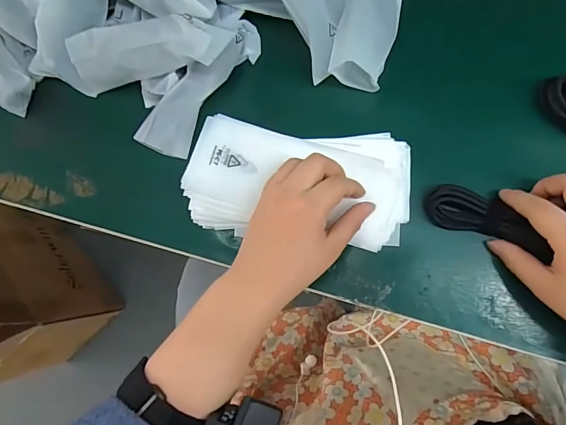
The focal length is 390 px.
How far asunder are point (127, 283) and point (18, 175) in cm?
82.4

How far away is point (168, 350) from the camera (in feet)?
0.908

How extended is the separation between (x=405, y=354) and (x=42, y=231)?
101.5cm

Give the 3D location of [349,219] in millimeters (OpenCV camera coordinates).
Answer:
(53, 5, 306)

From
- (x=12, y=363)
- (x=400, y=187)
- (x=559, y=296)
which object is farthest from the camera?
(x=12, y=363)

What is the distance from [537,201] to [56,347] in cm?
110.2

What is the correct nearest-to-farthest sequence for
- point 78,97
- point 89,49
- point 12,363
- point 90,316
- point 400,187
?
point 400,187 < point 89,49 < point 78,97 < point 12,363 < point 90,316

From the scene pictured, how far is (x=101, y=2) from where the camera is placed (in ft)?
1.252

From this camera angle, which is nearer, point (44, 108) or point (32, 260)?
point (44, 108)

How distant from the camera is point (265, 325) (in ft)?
0.921

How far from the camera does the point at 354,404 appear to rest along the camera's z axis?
333mm

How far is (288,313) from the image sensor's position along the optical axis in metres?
0.491

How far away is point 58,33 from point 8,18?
0.198ft

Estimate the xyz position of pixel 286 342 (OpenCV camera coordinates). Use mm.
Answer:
(6, 147, 447)

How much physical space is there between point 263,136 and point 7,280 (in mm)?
866

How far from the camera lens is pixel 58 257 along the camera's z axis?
1068 mm

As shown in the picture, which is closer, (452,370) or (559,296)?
(559,296)

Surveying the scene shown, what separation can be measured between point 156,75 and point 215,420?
0.937ft

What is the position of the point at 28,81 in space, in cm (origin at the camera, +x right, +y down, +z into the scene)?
(-23.8, -12.4, 39.7)

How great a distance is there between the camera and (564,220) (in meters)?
0.256

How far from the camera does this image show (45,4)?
1.215 ft

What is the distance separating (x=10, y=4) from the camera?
39.4 centimetres

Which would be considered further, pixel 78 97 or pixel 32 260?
pixel 32 260
